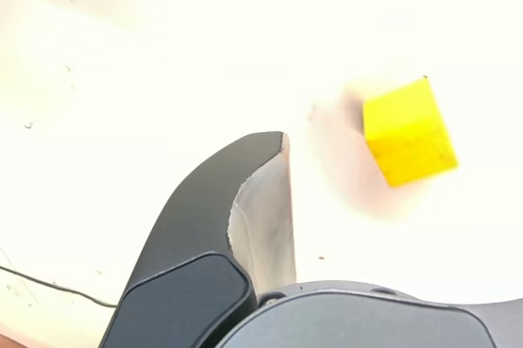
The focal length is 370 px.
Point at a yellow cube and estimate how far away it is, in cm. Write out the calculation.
Pixel: (411, 146)
Opposite edges: (390, 91), (421, 176)
Span in pixels = √((421 − 390)² + (176 − 91)²) = 90 px
Real span ≈ 5.3 cm
Distance = focal length × real span ÷ span in pixels = 370 × 5.3 ÷ 90 = 21.8 cm
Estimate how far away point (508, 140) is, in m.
0.237
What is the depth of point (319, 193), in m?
0.290
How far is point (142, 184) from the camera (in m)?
0.312
